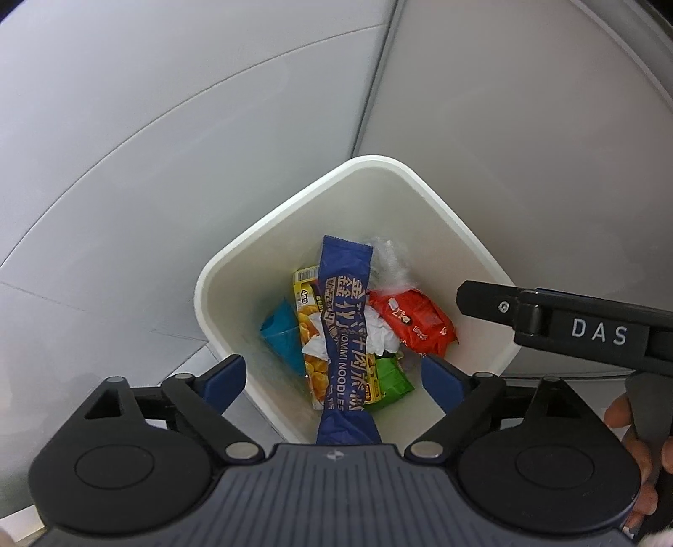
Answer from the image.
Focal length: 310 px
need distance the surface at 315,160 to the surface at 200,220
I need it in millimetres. Just about 135 millimetres.
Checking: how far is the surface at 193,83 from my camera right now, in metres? Approximately 0.133 metres.
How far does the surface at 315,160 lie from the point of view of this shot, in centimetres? Somewhere near 31.0 centimetres.
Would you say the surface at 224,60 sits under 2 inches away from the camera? no
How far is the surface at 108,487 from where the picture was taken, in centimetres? It's about 4.1 centimetres away.
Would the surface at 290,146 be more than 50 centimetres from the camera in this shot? no
